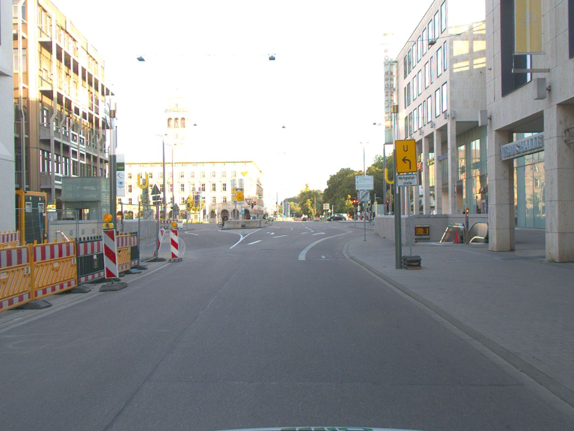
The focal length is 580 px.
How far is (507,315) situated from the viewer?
27.8ft

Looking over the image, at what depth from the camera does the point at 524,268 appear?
48.5ft

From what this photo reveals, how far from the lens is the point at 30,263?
1020 cm

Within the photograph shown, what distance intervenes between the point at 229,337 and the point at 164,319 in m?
1.73

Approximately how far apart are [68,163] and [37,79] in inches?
403

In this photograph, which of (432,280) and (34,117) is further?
(34,117)

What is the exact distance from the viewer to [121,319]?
28.6 ft

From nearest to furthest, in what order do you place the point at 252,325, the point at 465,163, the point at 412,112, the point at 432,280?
the point at 252,325 → the point at 432,280 → the point at 465,163 → the point at 412,112

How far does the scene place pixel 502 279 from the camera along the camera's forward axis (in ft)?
41.4

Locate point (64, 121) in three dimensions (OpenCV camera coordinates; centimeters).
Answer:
(-2017, -807, 5276)

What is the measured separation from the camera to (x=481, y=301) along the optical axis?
32.2 ft

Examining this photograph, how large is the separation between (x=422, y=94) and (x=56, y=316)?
2242 inches

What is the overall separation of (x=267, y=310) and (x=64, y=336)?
3.09 meters

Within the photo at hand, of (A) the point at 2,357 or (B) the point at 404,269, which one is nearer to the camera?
(A) the point at 2,357

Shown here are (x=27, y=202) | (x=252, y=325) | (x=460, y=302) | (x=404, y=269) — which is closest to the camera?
(x=252, y=325)

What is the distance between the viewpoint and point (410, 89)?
2667 inches

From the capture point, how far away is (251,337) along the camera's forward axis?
7209 mm

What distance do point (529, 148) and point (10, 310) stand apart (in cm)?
1549

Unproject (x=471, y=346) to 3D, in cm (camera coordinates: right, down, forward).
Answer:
(218, 147, 682)

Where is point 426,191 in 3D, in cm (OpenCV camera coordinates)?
(1479, -243, 6123)

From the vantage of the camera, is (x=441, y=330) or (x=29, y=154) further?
(x=29, y=154)

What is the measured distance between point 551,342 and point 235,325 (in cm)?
401

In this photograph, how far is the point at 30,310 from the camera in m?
9.88
